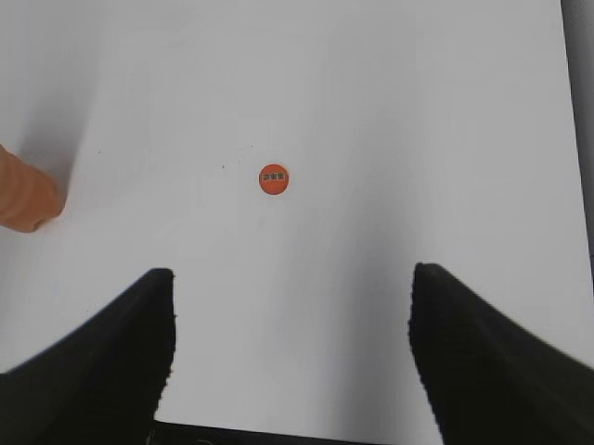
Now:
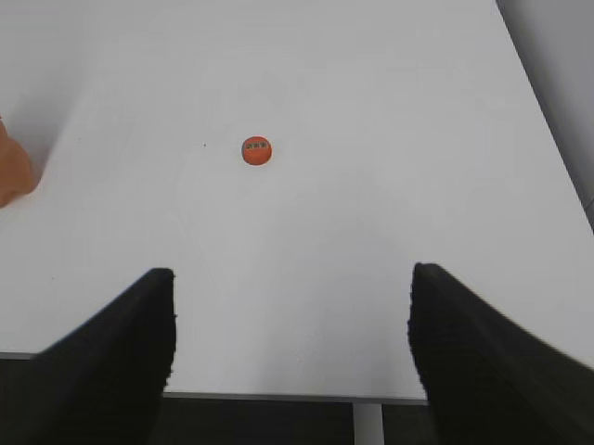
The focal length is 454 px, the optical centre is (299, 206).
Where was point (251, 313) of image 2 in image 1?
[260, 357]
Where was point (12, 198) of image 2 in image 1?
[41, 222]
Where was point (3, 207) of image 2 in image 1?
[33, 230]
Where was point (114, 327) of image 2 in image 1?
on the gripper
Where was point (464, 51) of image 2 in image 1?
[509, 53]
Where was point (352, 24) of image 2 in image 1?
[388, 8]
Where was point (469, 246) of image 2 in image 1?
hidden
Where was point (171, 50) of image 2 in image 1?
[188, 39]
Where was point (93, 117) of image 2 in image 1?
[111, 127]
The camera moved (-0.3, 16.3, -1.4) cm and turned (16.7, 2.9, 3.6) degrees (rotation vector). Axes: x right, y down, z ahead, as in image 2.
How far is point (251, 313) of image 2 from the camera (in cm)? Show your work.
Match in image 1: (260, 357)
Lens distortion: small
Corrected for the turn = (260, 357) rotated by (-16.7, -2.9, -3.6) degrees = (244, 530)
Shift in y = 530 − 313 = 217 px
Pixels from centre = 530 − 206 = 324 px
Depth = (focal length × move down − pixels from centre × move ahead) ÷ shift = (454 × 16.3 − 324 × (-1.4)) ÷ 217 = (7400.2 − (-453.6)) ÷ 217 = 7853.8 ÷ 217 = 36.2 cm
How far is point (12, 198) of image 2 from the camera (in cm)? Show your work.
Match in image 1: (41, 222)
Lens distortion: small
Corrected for the turn = (41, 222) rotated by (-16.7, -2.9, -3.6) degrees = (-2, 382)
Shift in y = 382 − 198 = 184 px
Pixels from centre = 382 − 206 = 176 px
Depth = (focal length × move down − pixels from centre × move ahead) ÷ shift = (454 × 16.3 − 176 × (-1.4)) ÷ 184 = (7400.2 − (-246.4)) ÷ 184 = 7646.6 ÷ 184 = 41.6 cm
